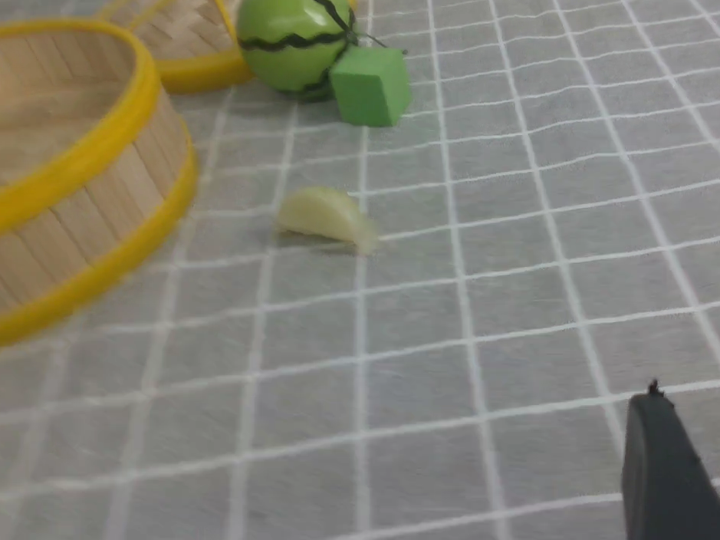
The real width of the yellowish dumpling is roughly 24 mm.
The z-distance from the camera to the yellowish dumpling is 347 mm.
Lengthwise, the yellowish dumpling comes in at around 51 mm.
